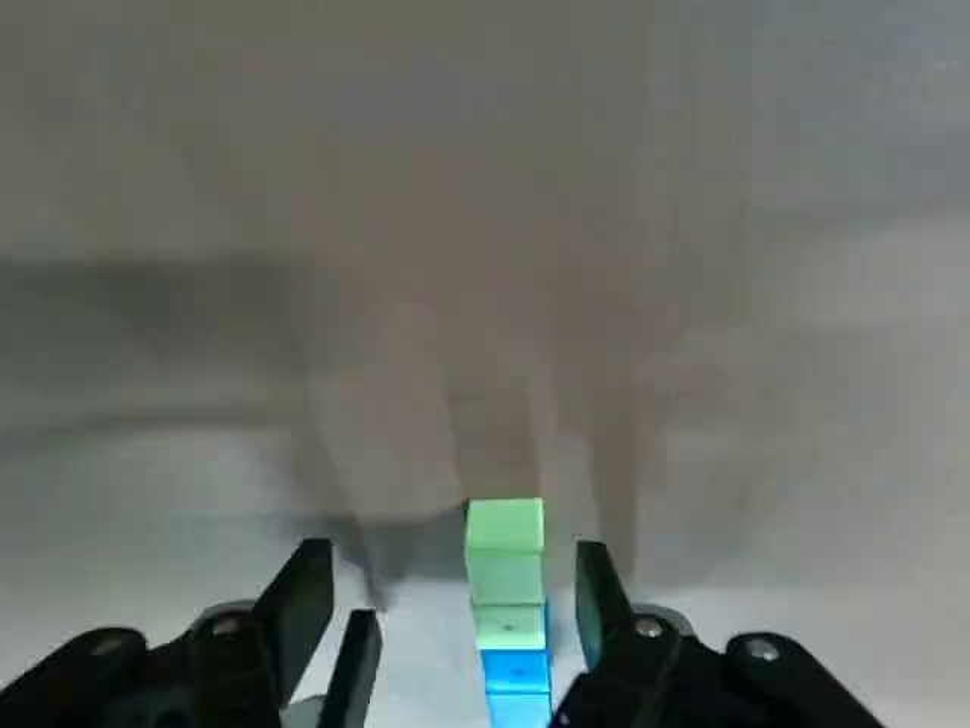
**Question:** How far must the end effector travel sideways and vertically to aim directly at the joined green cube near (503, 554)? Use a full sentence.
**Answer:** The horizontal and vertical correction to target the joined green cube near (503, 554) is 0.5 inches to the right and 0.3 inches up.

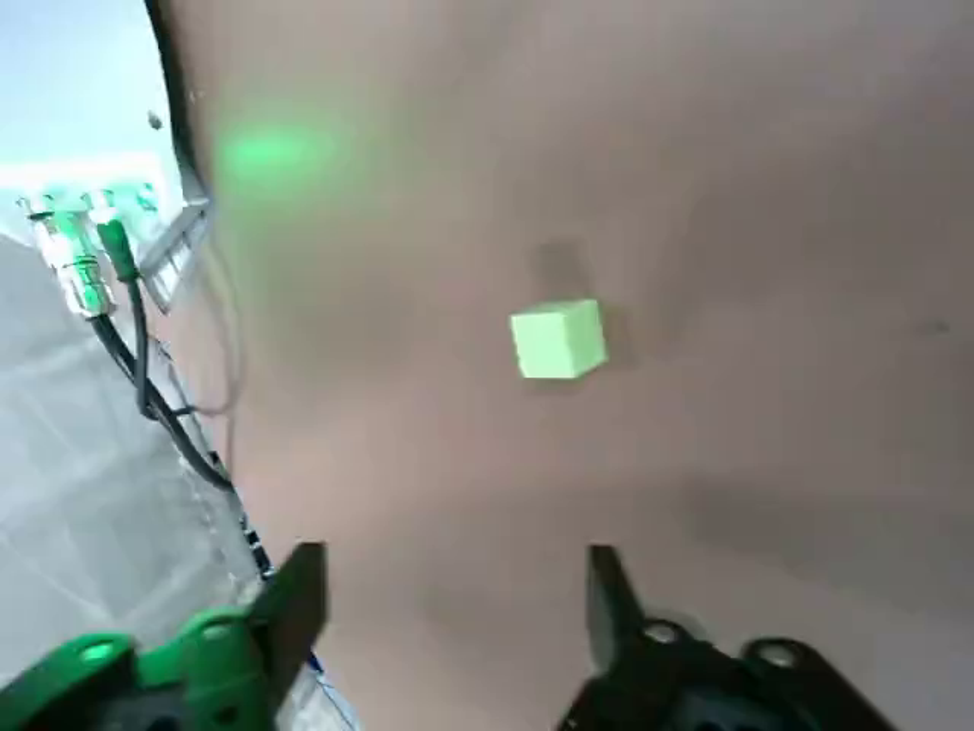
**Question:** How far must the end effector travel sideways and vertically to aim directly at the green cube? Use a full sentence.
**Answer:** The horizontal and vertical correction to target the green cube is 1.1 inches to the right and 2.3 inches up.

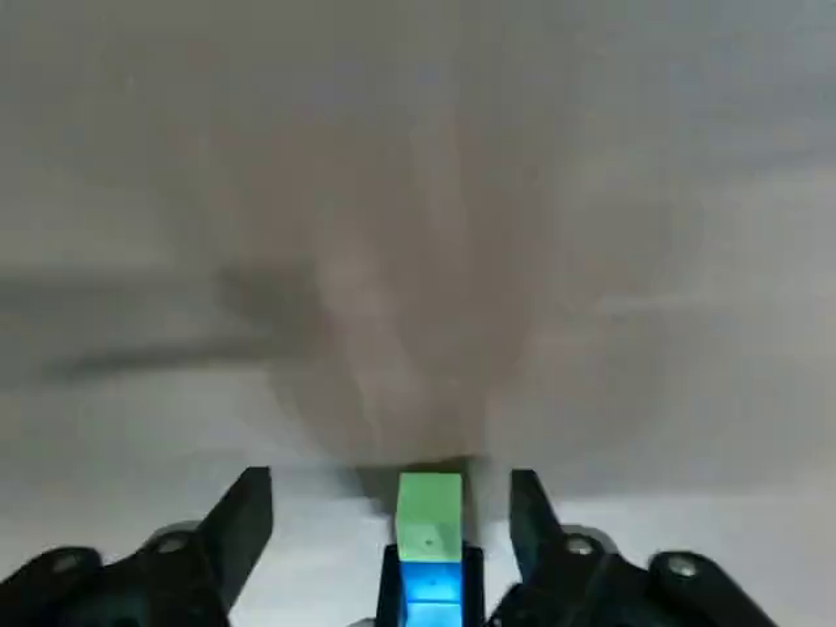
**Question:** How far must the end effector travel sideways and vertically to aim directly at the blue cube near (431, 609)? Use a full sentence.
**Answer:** The horizontal and vertical correction to target the blue cube near (431, 609) is 0.5 inches to the right and 1.5 inches down.

